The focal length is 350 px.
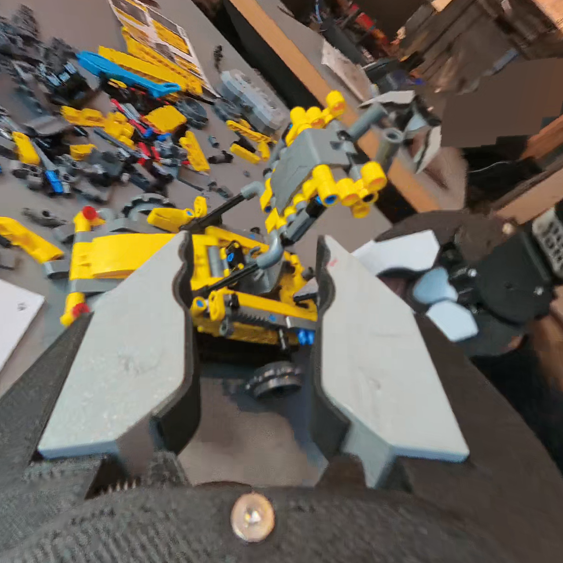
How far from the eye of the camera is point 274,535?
0.05m

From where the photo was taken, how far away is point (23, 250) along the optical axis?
0.18m

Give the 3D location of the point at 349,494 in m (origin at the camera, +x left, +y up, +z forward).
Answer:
(-0.009, -0.031, 0.054)

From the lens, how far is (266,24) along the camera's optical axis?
62.5cm

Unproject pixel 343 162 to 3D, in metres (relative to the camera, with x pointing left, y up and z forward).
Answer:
(-0.025, 0.050, 0.149)

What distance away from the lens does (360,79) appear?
2.386ft

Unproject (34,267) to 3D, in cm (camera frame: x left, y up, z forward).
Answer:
(13.7, 0.8, 18.4)

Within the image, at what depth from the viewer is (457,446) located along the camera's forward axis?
0.07 m

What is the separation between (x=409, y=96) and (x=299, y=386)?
2.070 feet

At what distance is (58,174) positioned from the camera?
0.22 m

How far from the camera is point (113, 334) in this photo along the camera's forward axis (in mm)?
83

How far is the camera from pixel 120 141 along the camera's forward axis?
28.1cm

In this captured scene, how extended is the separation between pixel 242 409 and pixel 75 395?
0.17 metres

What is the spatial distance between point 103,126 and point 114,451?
30.0cm

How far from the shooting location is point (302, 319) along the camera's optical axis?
0.23 metres
